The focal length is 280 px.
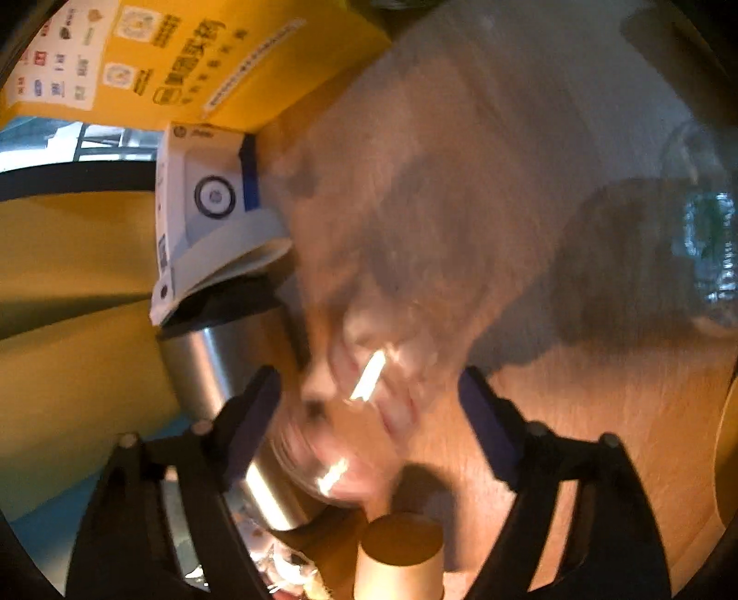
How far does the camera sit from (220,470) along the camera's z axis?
6.2 cm

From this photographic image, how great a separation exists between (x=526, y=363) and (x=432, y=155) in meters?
0.10

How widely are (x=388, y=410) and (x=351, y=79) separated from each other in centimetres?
19.3

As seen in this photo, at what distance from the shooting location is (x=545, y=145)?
0.274 feet

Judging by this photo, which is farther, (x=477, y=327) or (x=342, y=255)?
(x=342, y=255)

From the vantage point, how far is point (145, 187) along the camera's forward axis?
0.492 feet

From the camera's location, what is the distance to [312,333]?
0.18 m

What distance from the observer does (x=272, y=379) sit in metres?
0.10

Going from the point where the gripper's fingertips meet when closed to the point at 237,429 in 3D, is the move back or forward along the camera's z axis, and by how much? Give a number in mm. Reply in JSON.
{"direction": "back", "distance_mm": 57}

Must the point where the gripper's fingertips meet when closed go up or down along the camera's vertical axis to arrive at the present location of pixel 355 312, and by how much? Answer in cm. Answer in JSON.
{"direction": "up", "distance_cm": 2.8}

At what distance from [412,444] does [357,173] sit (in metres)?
0.15

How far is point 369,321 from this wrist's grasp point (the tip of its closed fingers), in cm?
2.9

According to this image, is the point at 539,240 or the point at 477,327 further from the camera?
the point at 477,327

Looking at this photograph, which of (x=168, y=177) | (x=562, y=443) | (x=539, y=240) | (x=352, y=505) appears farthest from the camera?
(x=352, y=505)

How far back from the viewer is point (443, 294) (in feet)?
0.40

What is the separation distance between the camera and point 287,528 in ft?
0.47

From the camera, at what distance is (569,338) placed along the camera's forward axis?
90mm

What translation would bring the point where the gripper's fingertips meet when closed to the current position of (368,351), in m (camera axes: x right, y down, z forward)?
(0.001, -0.008, 0.019)

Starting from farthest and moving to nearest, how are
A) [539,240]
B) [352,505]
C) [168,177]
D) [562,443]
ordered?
1. [352,505]
2. [168,177]
3. [539,240]
4. [562,443]

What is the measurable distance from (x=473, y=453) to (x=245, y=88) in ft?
0.79

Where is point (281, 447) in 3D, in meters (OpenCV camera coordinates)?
(-0.051, 0.087, 0.146)

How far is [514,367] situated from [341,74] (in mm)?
185

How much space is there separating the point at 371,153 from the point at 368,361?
0.360ft

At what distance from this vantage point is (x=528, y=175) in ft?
0.30

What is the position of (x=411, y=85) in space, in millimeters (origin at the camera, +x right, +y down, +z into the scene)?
(23, -107, 111)

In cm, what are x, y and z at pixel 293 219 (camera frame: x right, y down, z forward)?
(-4.7, -5.2, 17.2)
